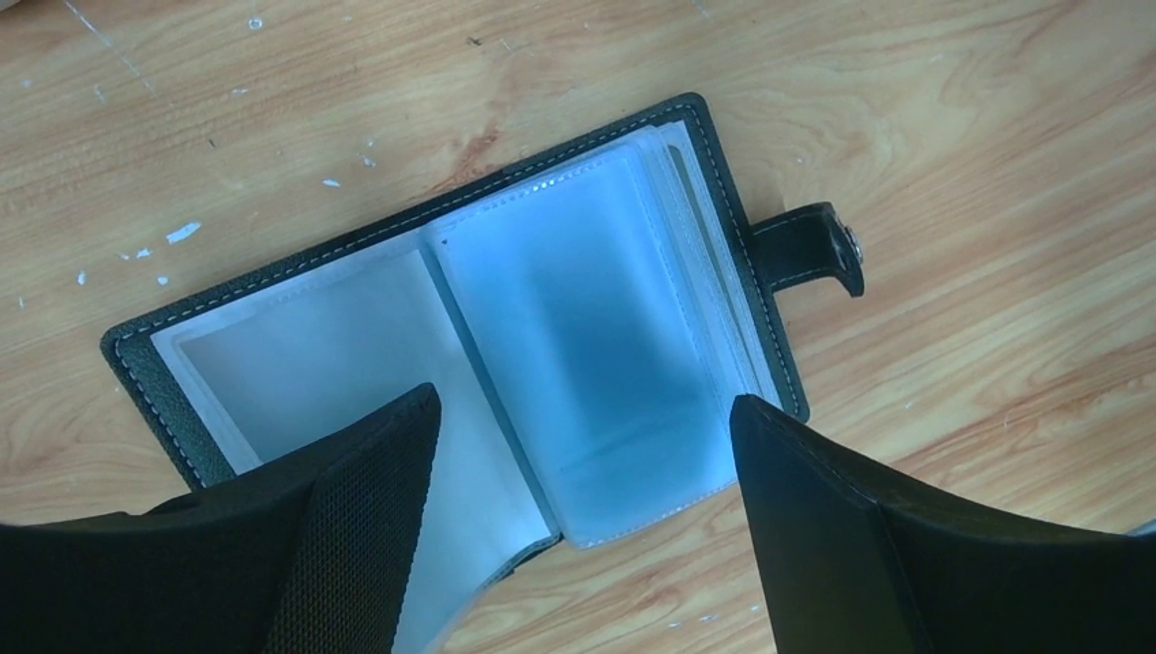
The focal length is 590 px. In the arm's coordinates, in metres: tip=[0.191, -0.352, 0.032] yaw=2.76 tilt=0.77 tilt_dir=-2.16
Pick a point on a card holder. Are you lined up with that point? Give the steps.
Card holder: at (559, 292)
Where the gripper would land if lowered vertically: (581, 400)
Gap right in the picture ~ -0.007 m
Gap up in the picture ~ 0.028 m
Picture right, in the arm's axes = (cos(yaw), sin(yaw)) = (cos(2.76), sin(2.76)) = (-0.928, 0.372)
Picture up, in the arm's axes = (-sin(yaw), cos(yaw)) = (-0.372, -0.928)
Move = gap right * picture right + gap up * picture up = -0.007 * (-0.928, 0.372) + 0.028 * (-0.372, -0.928) = (-0.004, -0.029) m
New position = tip + move = (0.191, -0.352) + (-0.004, -0.029) = (0.187, -0.381) m
Distance to move = sqrt((-0.004)**2 + (-0.029)**2) = 0.029 m
Lined up (within 0.02 m)? 0.029 >= 0.02, so no
